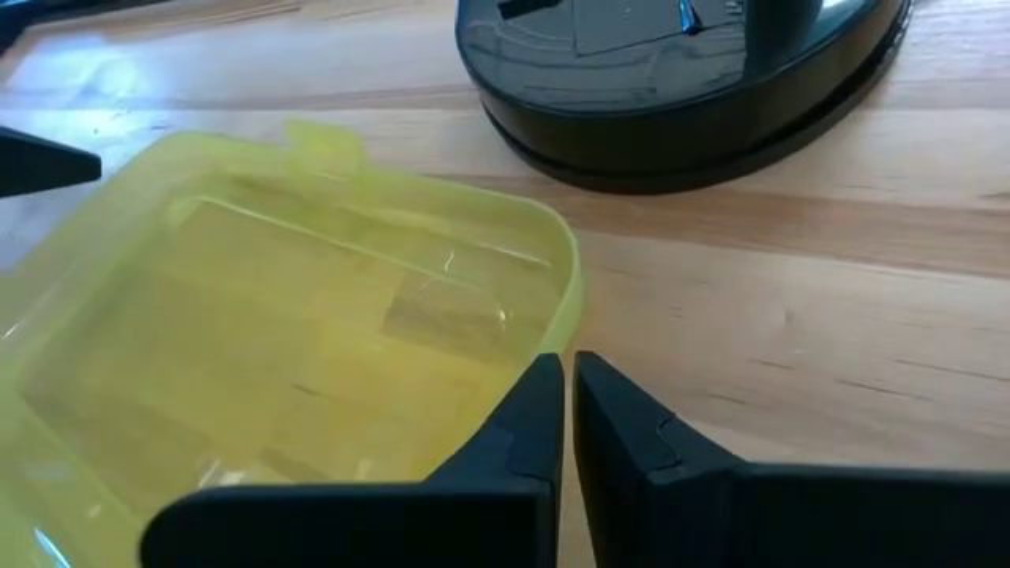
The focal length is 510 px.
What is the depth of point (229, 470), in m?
0.155
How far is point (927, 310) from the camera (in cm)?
10.9
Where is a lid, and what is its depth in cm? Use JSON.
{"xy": [654, 95], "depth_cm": 12.6}
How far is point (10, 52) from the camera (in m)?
0.455
